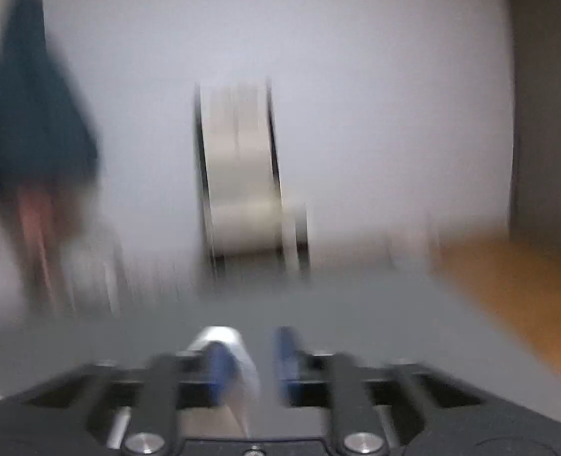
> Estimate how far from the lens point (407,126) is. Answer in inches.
73.5 inches
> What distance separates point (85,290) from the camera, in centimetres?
145.6 centimetres
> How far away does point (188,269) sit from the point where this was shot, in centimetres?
183.1 centimetres
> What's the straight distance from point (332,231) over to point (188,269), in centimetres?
76.2 centimetres
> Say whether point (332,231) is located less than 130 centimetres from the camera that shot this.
No
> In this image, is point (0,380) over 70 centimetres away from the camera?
No
